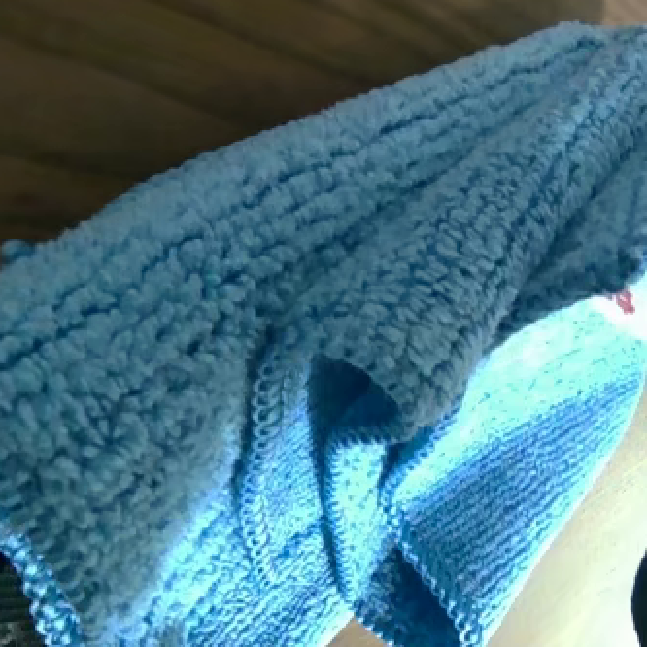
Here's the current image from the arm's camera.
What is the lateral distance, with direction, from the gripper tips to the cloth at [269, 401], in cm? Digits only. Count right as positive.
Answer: -0.7
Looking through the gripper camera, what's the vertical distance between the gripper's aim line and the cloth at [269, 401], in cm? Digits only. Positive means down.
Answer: -3.4
